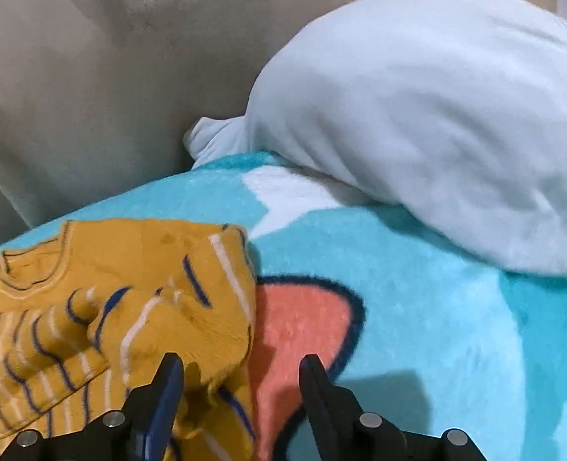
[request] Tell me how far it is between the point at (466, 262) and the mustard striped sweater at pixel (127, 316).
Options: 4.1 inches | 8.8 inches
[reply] 8.8 inches
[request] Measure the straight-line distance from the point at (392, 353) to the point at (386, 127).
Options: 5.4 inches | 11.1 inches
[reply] 5.4 inches
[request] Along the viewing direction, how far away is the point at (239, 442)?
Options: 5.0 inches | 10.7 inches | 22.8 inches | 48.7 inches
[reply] 5.0 inches
